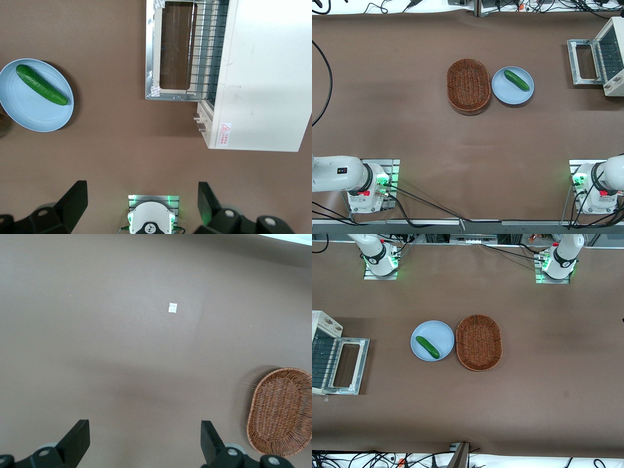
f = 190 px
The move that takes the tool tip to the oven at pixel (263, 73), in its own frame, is twenty-one centimetres to the right, eleven centimetres up and twenty-two centimetres forward.
